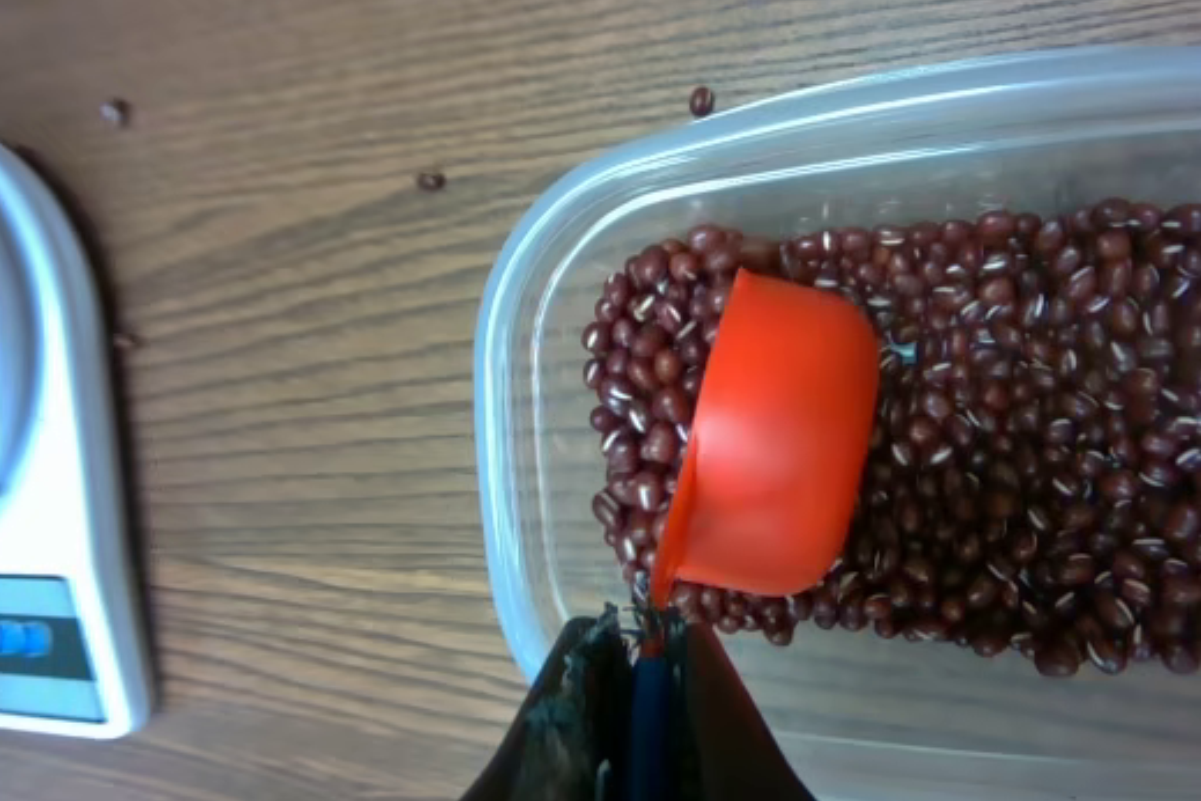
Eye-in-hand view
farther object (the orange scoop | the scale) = scale
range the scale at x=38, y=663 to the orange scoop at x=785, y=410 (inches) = 11.5
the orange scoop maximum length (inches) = 2.2
